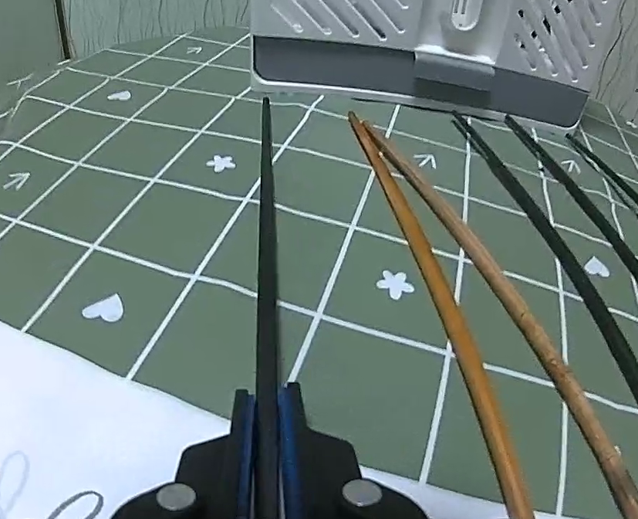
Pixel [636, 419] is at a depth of 14.8 centimetres.
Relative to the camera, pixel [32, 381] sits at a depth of 13.4 centimetres.
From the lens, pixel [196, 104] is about 27.9 centimetres away.
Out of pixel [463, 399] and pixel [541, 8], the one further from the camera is pixel [541, 8].
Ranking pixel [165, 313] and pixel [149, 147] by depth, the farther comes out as pixel [149, 147].
